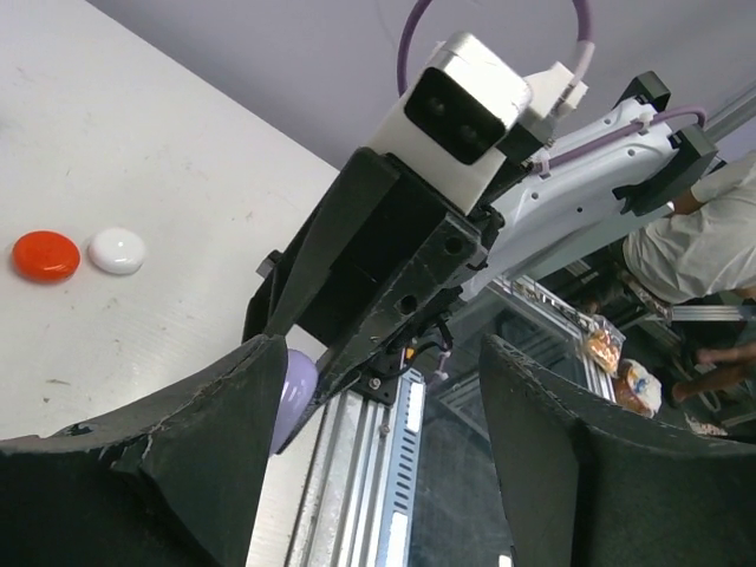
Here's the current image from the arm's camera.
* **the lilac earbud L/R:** left
